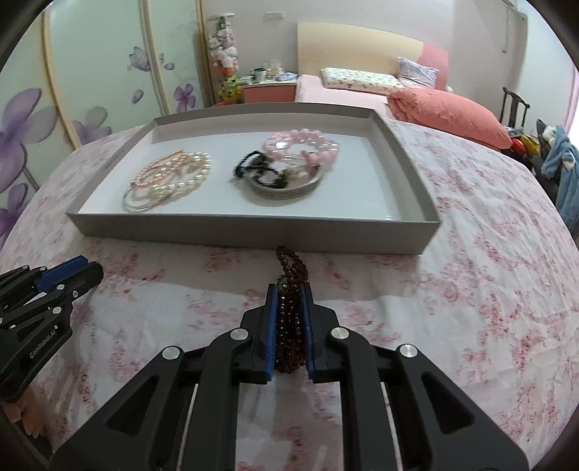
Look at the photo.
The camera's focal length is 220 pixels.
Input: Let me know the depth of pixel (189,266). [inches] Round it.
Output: About 6 inches
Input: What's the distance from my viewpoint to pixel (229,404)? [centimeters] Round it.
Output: About 5 centimeters
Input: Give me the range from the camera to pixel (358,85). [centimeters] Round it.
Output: About 135 centimeters
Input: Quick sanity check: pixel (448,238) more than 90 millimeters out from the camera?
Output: Yes
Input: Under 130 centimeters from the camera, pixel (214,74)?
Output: No
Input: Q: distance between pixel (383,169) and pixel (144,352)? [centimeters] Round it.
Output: About 25 centimeters
